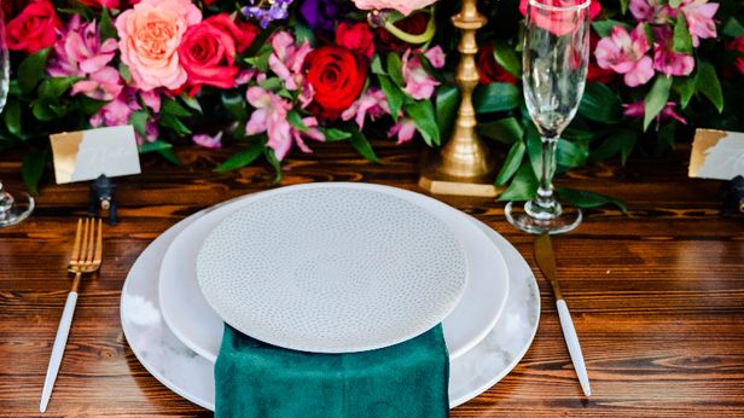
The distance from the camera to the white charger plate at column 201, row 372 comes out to 1.35m.
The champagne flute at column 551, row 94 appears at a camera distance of 1.48m.
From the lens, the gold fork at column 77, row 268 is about 1.49m away.
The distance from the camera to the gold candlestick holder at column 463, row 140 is 1.61m.
